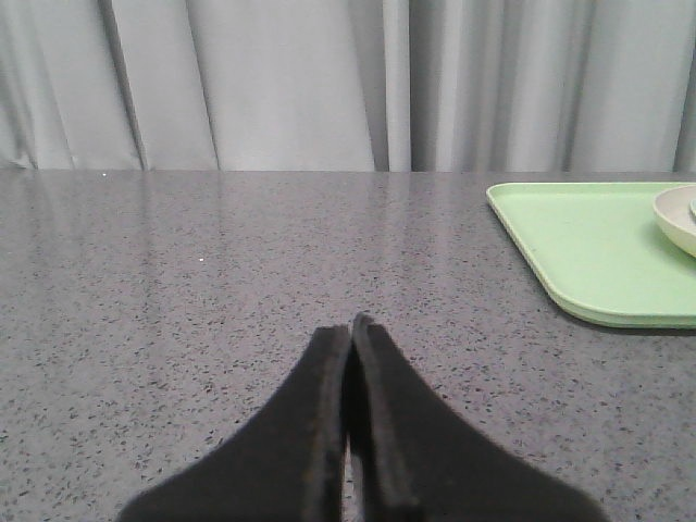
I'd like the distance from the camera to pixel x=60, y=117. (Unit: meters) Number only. 0.649
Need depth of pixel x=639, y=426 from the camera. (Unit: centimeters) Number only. 23.1
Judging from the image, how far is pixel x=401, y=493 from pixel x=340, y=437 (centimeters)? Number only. 2.8
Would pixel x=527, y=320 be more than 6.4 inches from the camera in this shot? yes
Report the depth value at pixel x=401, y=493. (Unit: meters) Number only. 0.061
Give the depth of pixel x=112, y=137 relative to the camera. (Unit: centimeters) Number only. 65.3
